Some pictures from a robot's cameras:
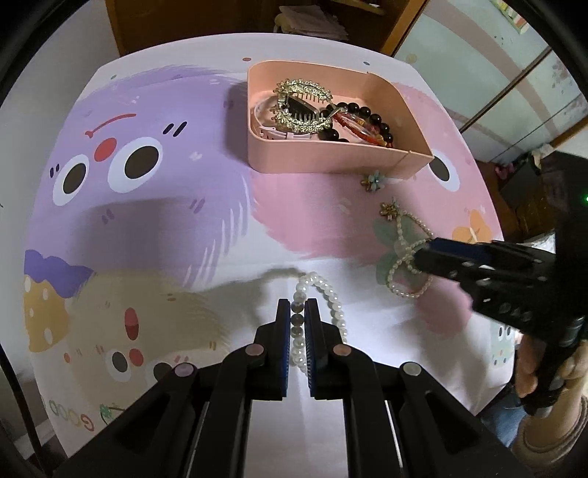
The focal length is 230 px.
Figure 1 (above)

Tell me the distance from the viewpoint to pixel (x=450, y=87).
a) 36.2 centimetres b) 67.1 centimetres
b) 67.1 centimetres
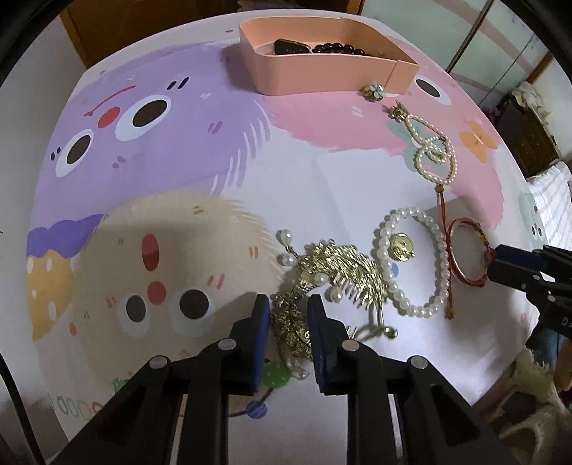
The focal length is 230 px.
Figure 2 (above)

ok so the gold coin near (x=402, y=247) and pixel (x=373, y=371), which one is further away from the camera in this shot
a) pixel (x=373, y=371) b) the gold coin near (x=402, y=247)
b) the gold coin near (x=402, y=247)
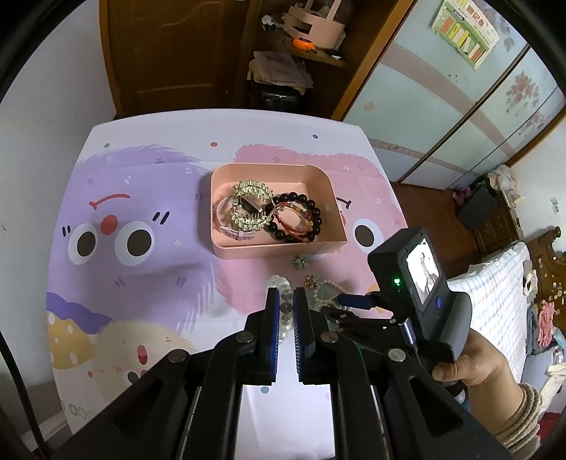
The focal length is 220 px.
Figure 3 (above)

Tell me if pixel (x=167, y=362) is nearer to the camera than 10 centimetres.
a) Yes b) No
a) Yes
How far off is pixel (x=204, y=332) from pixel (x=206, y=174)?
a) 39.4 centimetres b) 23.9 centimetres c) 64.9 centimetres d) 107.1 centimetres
b) 23.9 centimetres
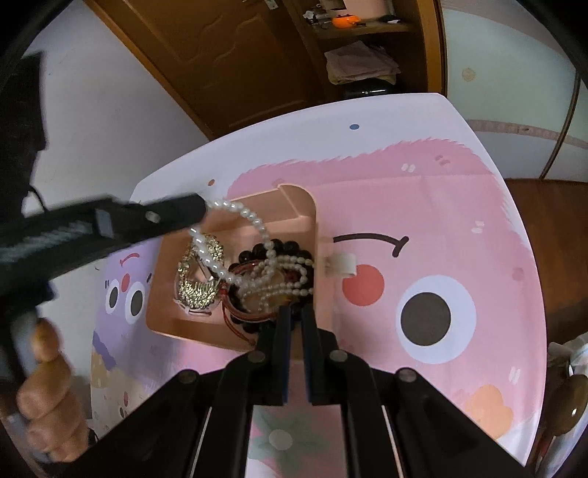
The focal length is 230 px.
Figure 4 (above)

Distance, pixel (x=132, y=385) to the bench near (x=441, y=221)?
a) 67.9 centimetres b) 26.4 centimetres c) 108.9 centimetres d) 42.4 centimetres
d) 42.4 centimetres
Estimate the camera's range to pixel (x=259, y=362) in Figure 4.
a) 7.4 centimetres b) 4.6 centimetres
a) 7.4 centimetres
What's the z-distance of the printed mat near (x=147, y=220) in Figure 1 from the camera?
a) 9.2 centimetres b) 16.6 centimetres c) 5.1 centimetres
b) 16.6 centimetres
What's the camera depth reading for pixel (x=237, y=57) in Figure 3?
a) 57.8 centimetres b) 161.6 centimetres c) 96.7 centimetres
c) 96.7 centimetres
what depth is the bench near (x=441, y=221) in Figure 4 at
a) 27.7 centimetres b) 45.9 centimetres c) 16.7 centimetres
c) 16.7 centimetres
